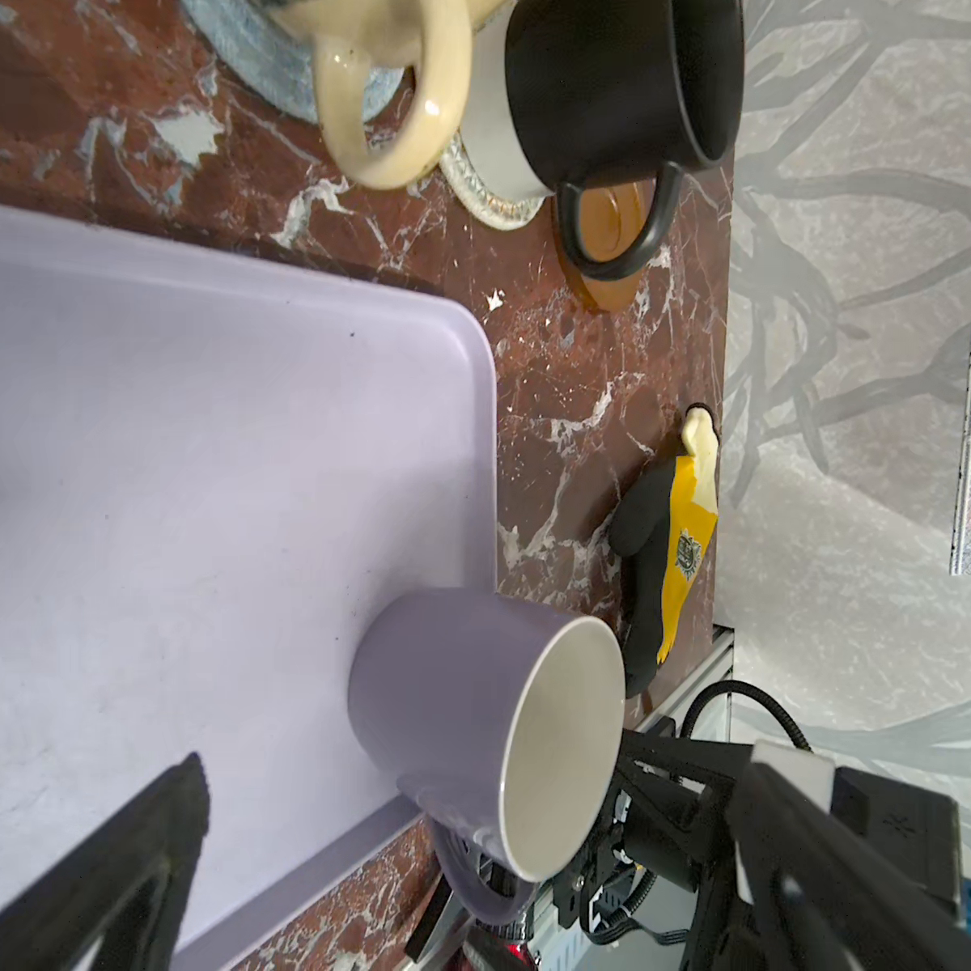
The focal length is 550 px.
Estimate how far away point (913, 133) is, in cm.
53.8
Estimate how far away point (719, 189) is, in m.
0.546
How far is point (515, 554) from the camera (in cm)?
32.1
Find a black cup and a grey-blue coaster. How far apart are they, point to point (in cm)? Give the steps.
Black cup: at (625, 75), depth ≈ 19.6 cm
Grey-blue coaster: at (269, 58), depth ≈ 18.3 cm
Gap across the image ≈ 12.3 cm
Depth gap = 19.6 - 18.3 = 1.3 cm
Straight-line distance = sqrt(gap across the image^2 + depth gap^2) = sqrt(12.3^2 + 1.3^2) = 12.4 cm
